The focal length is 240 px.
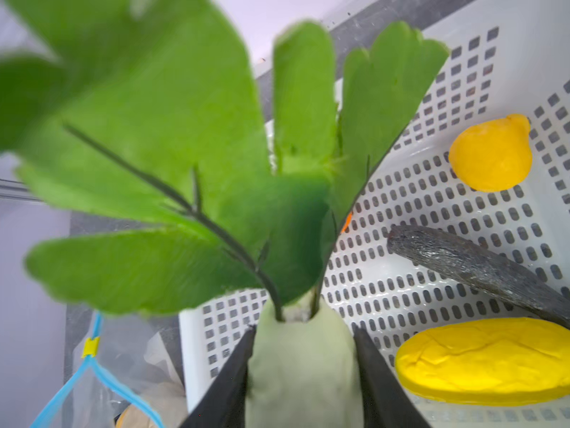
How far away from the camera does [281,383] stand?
7.1 centimetres

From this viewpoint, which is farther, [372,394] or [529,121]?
[529,121]

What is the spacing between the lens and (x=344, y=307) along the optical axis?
259 millimetres

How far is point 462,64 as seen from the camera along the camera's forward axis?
0.497 feet

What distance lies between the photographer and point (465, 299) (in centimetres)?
20.3

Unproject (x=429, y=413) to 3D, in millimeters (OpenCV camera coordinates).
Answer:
(113, 145, 183)

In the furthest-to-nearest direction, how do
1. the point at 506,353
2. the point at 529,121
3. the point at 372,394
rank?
the point at 529,121 > the point at 506,353 > the point at 372,394

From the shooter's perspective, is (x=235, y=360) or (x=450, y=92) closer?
(x=235, y=360)

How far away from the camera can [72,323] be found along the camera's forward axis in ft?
1.91

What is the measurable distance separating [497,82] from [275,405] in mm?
235

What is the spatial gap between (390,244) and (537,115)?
5.57 inches

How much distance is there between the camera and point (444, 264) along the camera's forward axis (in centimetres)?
18.5

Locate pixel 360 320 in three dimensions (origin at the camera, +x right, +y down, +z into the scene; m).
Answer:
(0.080, 0.104, 0.250)

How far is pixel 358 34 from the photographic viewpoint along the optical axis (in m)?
0.28

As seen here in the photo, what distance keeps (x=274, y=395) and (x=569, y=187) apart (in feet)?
0.81

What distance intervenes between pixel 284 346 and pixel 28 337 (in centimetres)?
81.1

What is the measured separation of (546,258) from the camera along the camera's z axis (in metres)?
0.17
